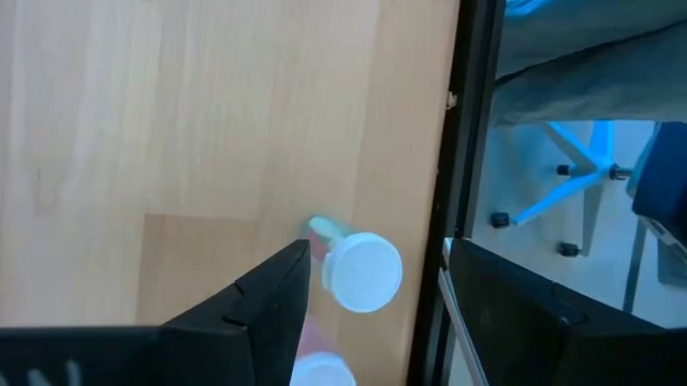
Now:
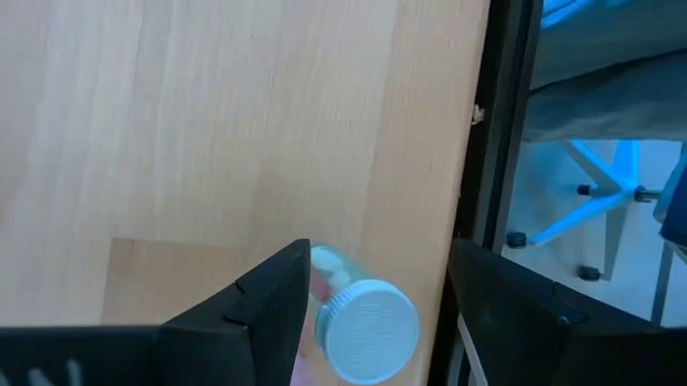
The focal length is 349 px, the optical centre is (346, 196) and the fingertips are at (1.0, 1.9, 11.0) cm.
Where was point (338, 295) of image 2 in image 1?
[336, 248]
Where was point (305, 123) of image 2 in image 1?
[303, 114]
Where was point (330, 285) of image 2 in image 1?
[329, 247]
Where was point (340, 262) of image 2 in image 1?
[337, 228]
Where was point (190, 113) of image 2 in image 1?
[206, 107]
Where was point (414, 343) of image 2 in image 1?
[399, 280]
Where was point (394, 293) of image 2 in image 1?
[380, 242]
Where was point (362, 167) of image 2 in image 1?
[352, 150]
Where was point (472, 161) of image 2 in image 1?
[448, 143]
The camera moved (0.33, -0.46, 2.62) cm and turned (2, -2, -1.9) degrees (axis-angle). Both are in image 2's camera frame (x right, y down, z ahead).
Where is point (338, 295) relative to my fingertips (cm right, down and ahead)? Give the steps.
Same point in image 1: (336, 248)
Lens distortion: small
With the camera's turn undone = (336, 248) rotated by (-2, 2, 1.9) degrees = (346, 260)
Parallax in y = 260 - 295 = -35 px
Pixels from centre = 260 - 196 = 64 px
Depth = (focal length × move down - pixels from centre × move ahead) / parallax = (349 × (-0.46) - 64 × 2.62) / (-35) = (-160.54 - 167.68) / (-35) = -328.22 / (-35) = 9.4 cm
Right of the camera = (x - centre x) × depth / focal length = (338 - 346) × 9.4 / 349 = -0.2 cm
Down from the camera = (y - centre y) × depth / focal length = (295 - 196) × 9.4 / 349 = 2.7 cm
From the fingertips = (right, down, depth) - fingertips = (-0.2, 2.7, 9.4) - (1.0, 1.9, 11.0) = (-1.2, 0.8, -1.6) cm
Between the fingers? yes
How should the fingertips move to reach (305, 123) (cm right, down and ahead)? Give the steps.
Same point in image 1: (303, 114)
Lens distortion: small
With the camera's turn undone = (303, 114) rotated by (-2, 2, 1.9) degrees = (318, 126)
Parallax in x = 318 - 305 = 13 px
Pixels from centre = 318 - 346 = -28 px
Depth = (focal length × move right - pixels from centre × move ahead) / parallax = (349 × 0.33 - (-28) × 2.62) / 13 = (115.17 - (-73.36)) / 13 = 188.53 / 13 = 14.5 cm
Right of the camera = (x - centre x) × depth / focal length = (305 - 346) × 14.5 / 349 = -1.7 cm
Down from the camera = (y - centre y) × depth / focal length = (123 - 196) × 14.5 / 349 = -3.0 cm
From the fingertips = (right, down, depth) - fingertips = (-1.7, -3.0, 14.5) - (1.0, 1.9, 11.0) = (-2.7, -4.9, 3.5) cm
Between the fingers? no
